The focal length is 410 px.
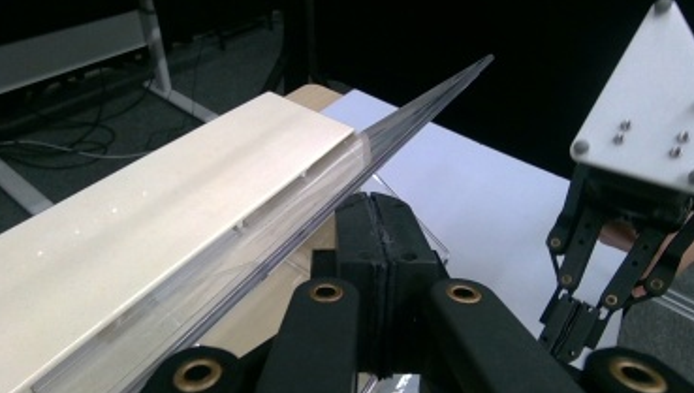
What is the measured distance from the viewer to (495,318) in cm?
6.5

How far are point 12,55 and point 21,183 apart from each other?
441mm

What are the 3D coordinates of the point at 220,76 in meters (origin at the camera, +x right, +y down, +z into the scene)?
(-0.657, -0.626, 2.109)

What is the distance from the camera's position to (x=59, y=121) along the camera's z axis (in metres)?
1.69

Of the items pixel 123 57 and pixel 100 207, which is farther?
pixel 123 57

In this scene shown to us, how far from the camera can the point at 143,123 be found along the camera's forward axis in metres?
1.75

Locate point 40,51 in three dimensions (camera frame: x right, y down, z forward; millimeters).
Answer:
(-1101, -520, 1423)

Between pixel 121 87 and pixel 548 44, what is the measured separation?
6.060 ft

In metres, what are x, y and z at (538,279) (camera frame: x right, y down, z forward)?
(0.229, 0.099, 0.492)

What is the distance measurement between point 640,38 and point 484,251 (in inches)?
13.80

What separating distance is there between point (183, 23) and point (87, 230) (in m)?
2.38

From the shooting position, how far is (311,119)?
0.23m

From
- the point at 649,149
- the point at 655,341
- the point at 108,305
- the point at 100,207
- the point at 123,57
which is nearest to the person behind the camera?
the point at 108,305

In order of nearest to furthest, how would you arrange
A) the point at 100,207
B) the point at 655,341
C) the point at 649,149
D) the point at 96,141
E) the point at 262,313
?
the point at 100,207 < the point at 649,149 < the point at 262,313 < the point at 655,341 < the point at 96,141

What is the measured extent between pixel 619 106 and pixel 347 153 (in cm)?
13.4

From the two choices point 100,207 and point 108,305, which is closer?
point 108,305

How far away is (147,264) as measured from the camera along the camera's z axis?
148 millimetres

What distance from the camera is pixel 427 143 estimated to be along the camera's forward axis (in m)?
0.67

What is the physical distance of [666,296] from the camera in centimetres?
134.6

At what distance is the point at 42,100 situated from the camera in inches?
70.29

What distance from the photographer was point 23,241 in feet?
0.49

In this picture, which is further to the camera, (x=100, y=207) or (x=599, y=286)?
(x=599, y=286)

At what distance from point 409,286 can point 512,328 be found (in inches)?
0.93
